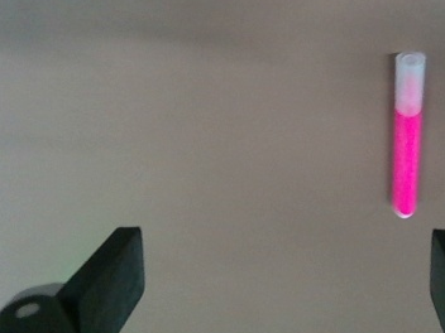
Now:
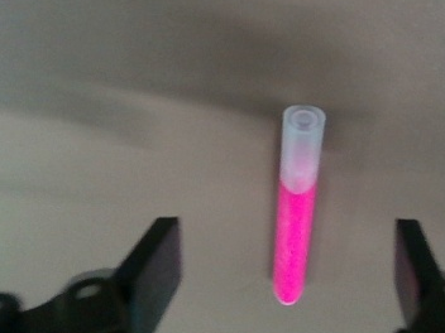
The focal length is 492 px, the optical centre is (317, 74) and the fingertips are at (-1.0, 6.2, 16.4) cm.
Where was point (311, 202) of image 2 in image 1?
[419, 123]
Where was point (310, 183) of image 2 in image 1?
[418, 108]
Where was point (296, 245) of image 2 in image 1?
[410, 161]
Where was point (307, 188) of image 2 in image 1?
[416, 112]
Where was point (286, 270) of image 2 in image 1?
[403, 186]
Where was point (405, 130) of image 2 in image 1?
out of view
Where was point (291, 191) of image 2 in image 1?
[404, 115]
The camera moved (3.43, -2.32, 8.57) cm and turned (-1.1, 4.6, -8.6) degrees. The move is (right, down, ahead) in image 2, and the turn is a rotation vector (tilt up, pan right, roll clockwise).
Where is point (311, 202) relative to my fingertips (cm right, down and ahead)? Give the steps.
Match in image 1: (419, 123)
Lens distortion: small
With the camera's turn undone = (419, 123) rotated by (1.1, -4.6, 8.6) degrees = (371, 124)
Shift in y = 124 - 202 = -78 px
Pixels from centre = 124 - 74 = 50 px
Depth = (focal length * move down - pixels from centre * move ahead) / shift = (492 * (-2.32) - 50 * 8.57) / (-78) = (-1141.44 - 428.5) / (-78) = -1569.94 / (-78) = 20.1 cm
Right of the camera = (x - centre x) * depth / focal length = (311 - 317) * 20.1 / 492 = -0.2 cm
Down from the camera = (y - centre y) * depth / focal length = (202 - 74) * 20.1 / 492 = 5.2 cm
Offset = (right, down, depth) - fingertips = (-0.2, 5.2, 20.1) - (-1.0, 6.2, 16.4) = (0.8, -1.0, 3.7) cm
Is that point where the fingertips would close? no
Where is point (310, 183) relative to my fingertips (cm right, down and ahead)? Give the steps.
Match in image 1: (418, 108)
Lens distortion: small
With the camera's turn undone = (418, 108) rotated by (1.1, -4.6, 8.6) degrees = (372, 110)
Shift in y = 110 - 183 = -73 px
Pixels from centre = 110 - 74 = 36 px
Depth = (focal length * move down - pixels from centre * move ahead) / shift = (492 * (-2.32) - 36 * 8.57) / (-73) = (-1141.44 - 308.52) / (-73) = -1449.96 / (-73) = 19.9 cm
Right of the camera = (x - centre x) * depth / focal length = (310 - 317) * 19.9 / 492 = -0.3 cm
Down from the camera = (y - centre y) * depth / focal length = (183 - 74) * 19.9 / 492 = 4.4 cm
Offset = (right, down, depth) - fingertips = (-0.3, 4.4, 19.9) - (-1.0, 6.2, 16.4) = (0.7, -1.8, 3.5) cm
Is that point where the fingertips would close? no
